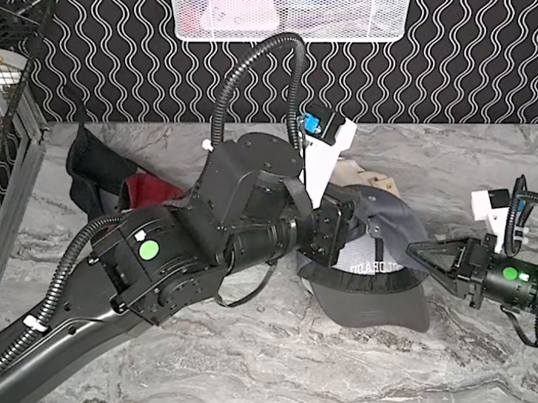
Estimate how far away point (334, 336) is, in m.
0.93
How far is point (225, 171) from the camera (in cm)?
41.1
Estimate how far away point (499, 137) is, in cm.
121.3
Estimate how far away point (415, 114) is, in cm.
125.7
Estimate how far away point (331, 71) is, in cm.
117.0
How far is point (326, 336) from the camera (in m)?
0.93
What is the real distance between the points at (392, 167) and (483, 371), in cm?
44.7
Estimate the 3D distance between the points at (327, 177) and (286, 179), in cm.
10.3
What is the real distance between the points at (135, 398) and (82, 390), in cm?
8.6
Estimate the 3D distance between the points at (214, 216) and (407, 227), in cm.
35.7
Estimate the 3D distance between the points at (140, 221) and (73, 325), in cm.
9.5
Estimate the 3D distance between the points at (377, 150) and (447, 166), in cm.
15.0
